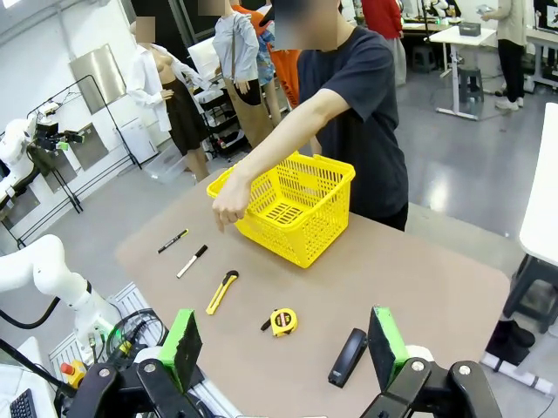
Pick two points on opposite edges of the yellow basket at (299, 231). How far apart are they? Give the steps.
Actual size ≈ 28.1 cm
Opposite edges: (275, 253), (323, 158)
Apparent size = √((323 - 275)² + (253 - 158)²) = 106 px
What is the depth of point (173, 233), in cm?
108.6
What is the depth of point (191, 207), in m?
1.182
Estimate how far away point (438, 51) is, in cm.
401.9
